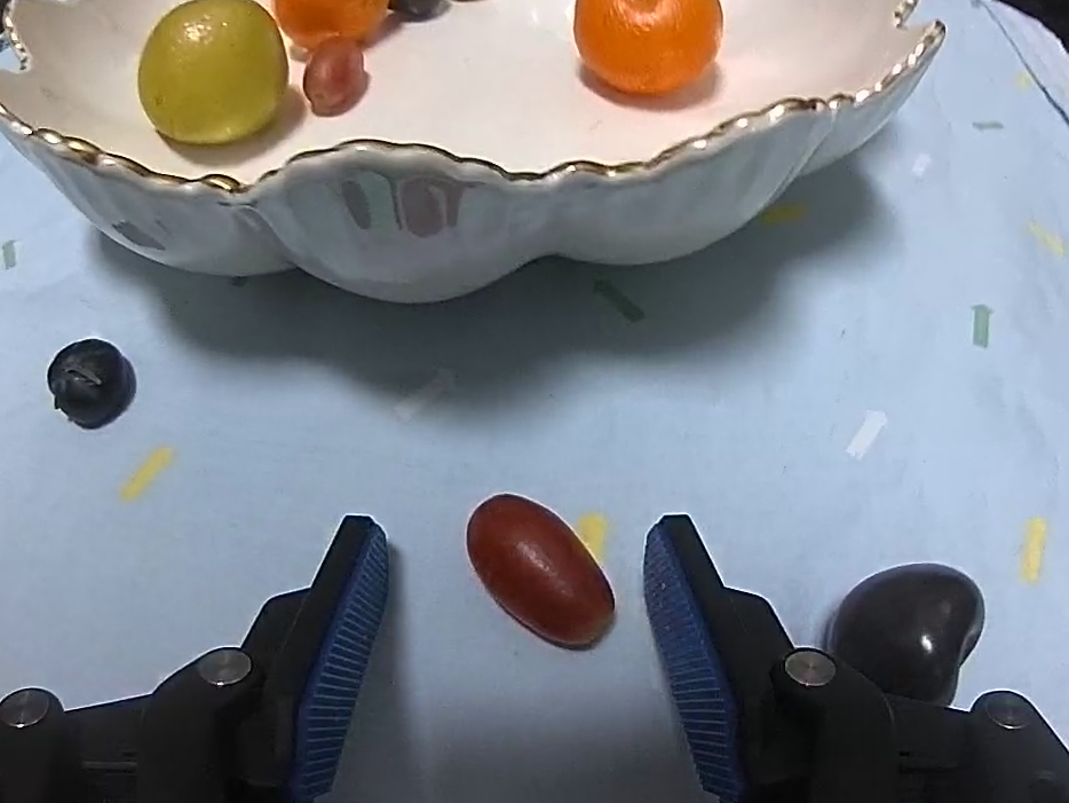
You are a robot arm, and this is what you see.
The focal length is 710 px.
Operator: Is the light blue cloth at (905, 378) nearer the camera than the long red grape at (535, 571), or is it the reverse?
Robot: long red grape
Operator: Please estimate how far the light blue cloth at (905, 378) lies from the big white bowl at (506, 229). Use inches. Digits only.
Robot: 4.1
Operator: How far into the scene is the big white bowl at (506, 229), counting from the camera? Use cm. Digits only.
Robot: 11.2
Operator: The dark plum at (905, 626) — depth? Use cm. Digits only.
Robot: 9.5
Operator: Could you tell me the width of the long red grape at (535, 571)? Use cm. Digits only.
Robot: 1.8
